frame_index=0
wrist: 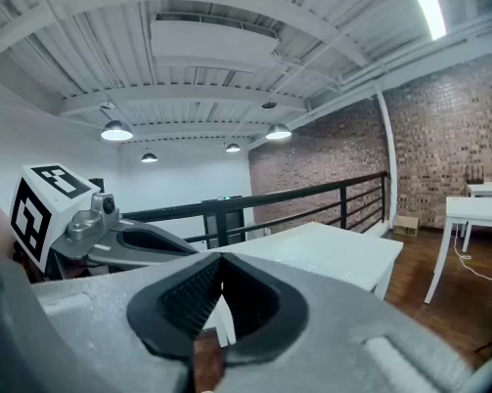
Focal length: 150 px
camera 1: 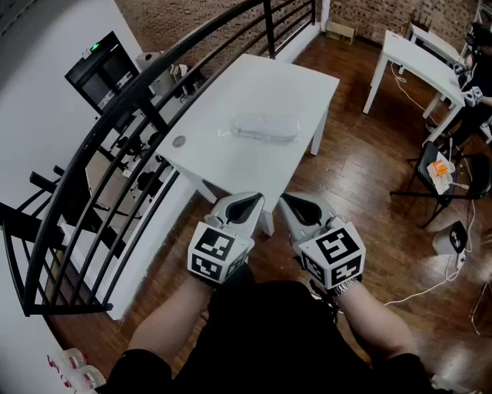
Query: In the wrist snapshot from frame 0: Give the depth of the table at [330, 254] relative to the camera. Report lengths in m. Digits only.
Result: 0.61
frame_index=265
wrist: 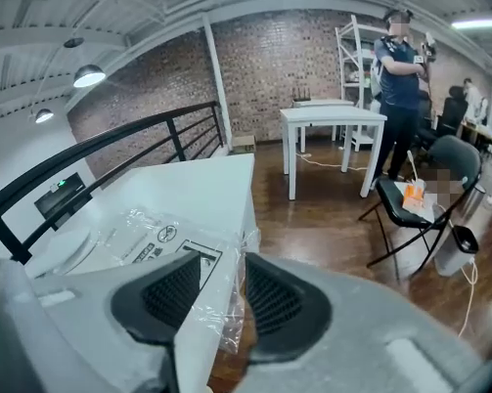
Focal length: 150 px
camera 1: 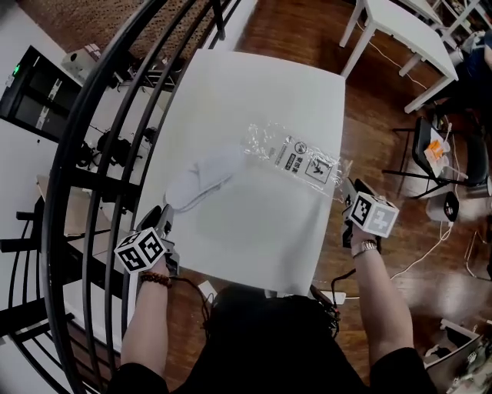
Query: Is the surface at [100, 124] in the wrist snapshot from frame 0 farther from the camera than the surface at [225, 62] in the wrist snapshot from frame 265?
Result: yes
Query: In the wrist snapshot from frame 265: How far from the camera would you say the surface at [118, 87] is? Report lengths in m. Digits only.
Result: 2.06
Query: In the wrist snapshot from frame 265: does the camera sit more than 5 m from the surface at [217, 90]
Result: no
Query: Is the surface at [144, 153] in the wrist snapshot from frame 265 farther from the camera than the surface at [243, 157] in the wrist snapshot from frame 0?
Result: no
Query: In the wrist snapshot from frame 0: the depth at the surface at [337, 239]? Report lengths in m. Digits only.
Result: 0.72
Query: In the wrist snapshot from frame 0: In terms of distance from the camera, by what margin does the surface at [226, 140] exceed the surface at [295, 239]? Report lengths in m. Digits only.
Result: 5.16
